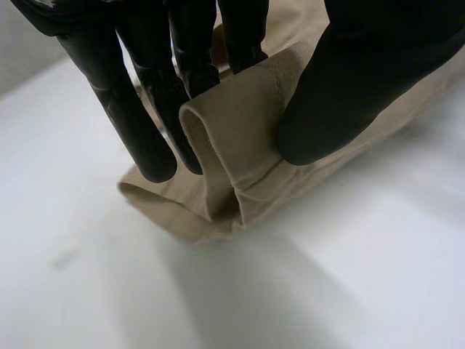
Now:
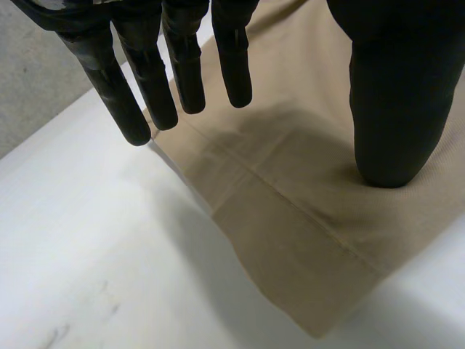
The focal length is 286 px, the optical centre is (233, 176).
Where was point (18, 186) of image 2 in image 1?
[6, 137]
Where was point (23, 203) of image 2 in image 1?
[13, 155]
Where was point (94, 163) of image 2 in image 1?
[83, 127]
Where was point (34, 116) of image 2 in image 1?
[19, 70]
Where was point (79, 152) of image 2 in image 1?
[68, 114]
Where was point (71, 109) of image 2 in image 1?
[58, 68]
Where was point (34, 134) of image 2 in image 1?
[18, 87]
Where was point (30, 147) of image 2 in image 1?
[16, 100]
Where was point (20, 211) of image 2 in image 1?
[10, 162]
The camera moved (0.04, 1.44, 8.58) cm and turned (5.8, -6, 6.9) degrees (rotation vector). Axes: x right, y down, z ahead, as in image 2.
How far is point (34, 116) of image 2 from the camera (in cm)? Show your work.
In image 1: (19, 70)
Lens distortion: small
Corrected for the turn = (19, 70) rotated by (-5.8, 6, -6.9) degrees = (59, 130)
Shift in x = 59 − 34 = 25 px
Pixels from centre = 59 − 233 = -174 px
Depth = (focal length × move right − pixels from centre × move ahead) / shift = (286 × 0.04 − (-174) × 8.58) / 25 = (11.44 − (-1492.92)) / 25 = 1504.36 / 25 = 60.2 cm
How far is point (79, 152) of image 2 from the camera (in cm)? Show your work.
In image 1: (68, 114)
Lens distortion: small
Corrected for the turn = (68, 114) rotated by (-5.8, 6, -6.9) degrees = (103, 163)
Shift in x = 103 − 79 = 24 px
Pixels from centre = 103 − 233 = -130 px
Depth = (focal length × move right − pixels from centre × move ahead) / shift = (286 × 0.04 − (-130) × 8.58) / 24 = (11.44 − (-1115.4)) / 24 = 1126.84 / 24 = 47.0 cm
